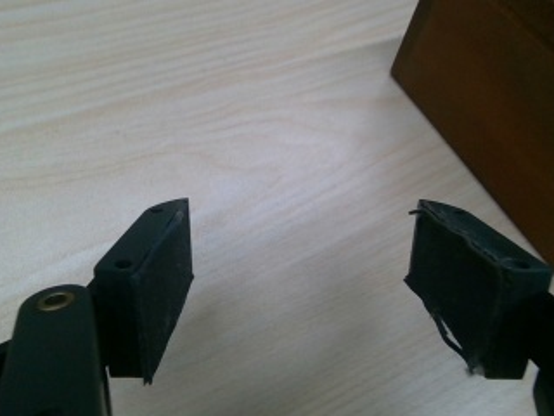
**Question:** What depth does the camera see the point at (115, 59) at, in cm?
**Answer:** 16.3

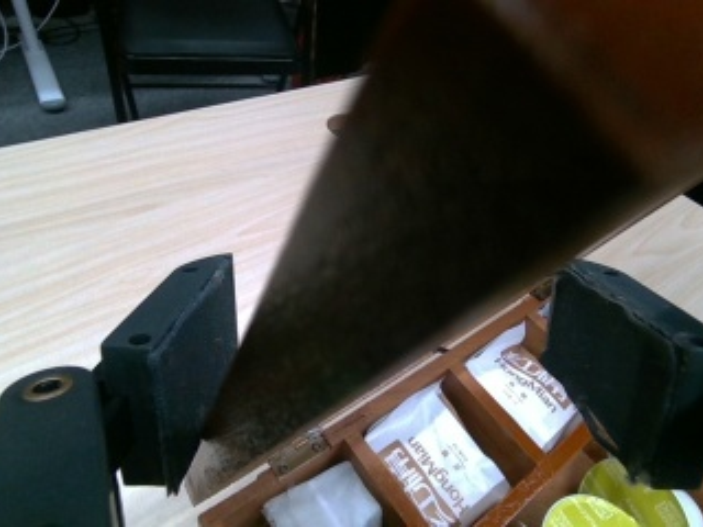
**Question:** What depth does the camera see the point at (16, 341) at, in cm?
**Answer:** 25.8

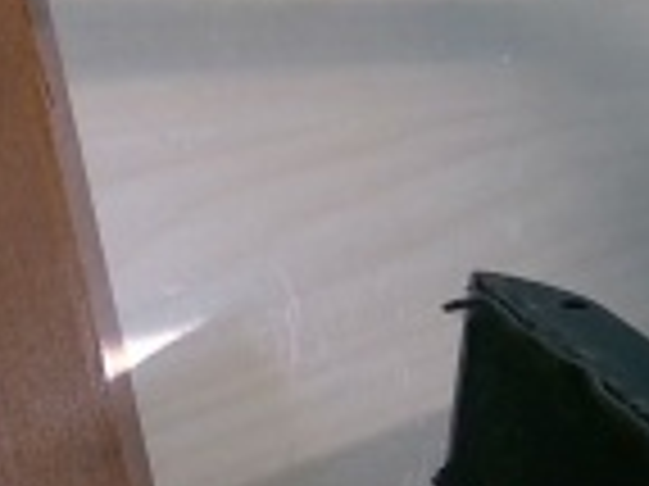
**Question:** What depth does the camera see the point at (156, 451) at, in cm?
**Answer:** 16.9

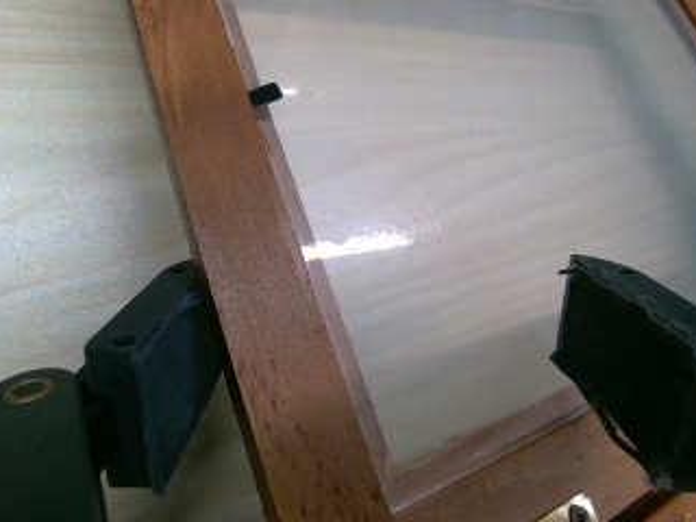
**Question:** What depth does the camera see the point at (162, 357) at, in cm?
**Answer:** 6.7

